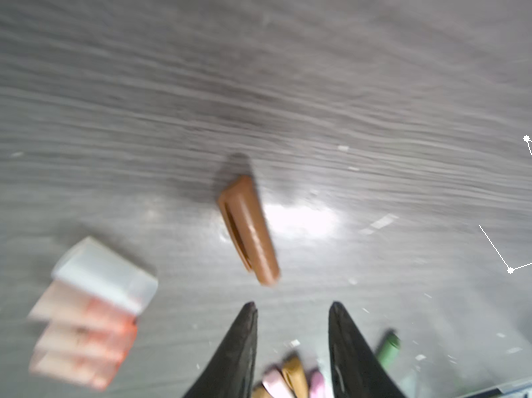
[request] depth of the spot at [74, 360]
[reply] 128 mm.
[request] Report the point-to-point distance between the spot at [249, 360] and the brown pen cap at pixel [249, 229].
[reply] 45 mm.
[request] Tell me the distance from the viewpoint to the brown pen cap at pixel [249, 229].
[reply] 100 mm.
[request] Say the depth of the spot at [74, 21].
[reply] 68 mm.
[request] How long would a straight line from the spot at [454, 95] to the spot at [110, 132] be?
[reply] 148 mm.
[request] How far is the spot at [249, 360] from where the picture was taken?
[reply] 82 mm.
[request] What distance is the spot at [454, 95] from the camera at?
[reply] 96 mm.
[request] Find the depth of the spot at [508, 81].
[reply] 96 mm.
